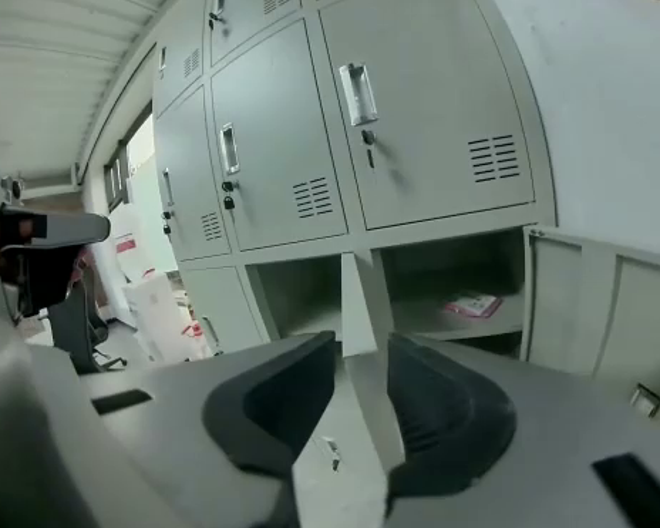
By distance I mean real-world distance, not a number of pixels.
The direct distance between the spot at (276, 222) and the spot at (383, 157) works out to 23.1 centimetres.
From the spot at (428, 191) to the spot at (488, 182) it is 8.8 centimetres.
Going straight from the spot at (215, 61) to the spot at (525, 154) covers 65.9 centimetres.
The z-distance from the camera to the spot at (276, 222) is 40.4 centimetres.
